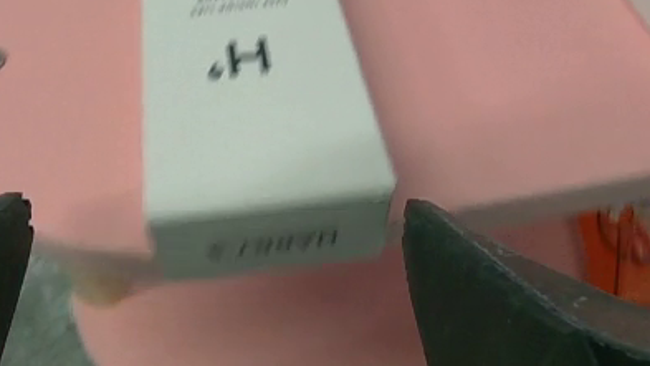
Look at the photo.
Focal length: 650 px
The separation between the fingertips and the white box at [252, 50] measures 48 millimetres.
